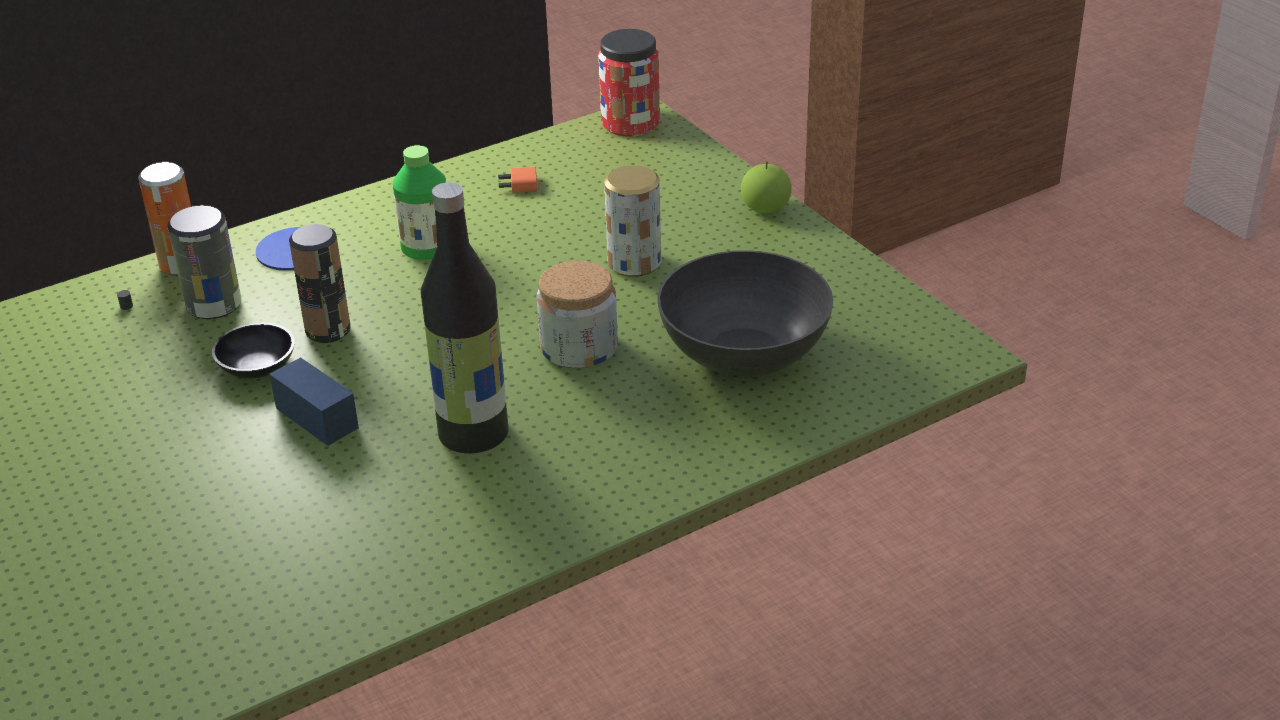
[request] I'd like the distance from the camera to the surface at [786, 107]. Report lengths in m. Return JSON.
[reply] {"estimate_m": 4.14}
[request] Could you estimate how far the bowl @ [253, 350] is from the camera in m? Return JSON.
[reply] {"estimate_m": 1.94}
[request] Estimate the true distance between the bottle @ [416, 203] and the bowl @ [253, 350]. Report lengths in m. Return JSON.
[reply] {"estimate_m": 0.27}
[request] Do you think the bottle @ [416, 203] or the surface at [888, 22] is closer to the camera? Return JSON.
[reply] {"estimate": "bottle @ [416, 203]"}
